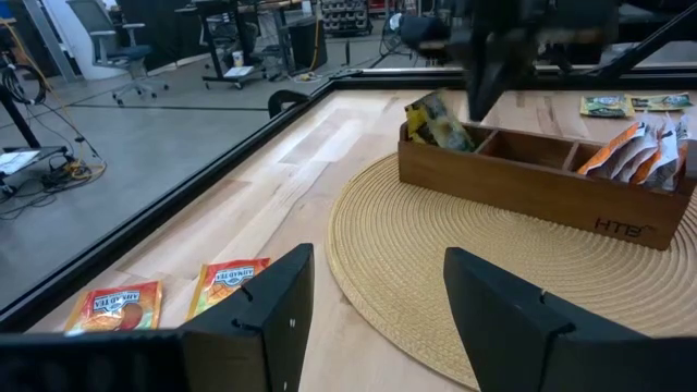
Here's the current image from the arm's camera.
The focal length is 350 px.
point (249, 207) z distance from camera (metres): 0.38
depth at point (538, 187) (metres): 0.30
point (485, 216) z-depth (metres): 0.33
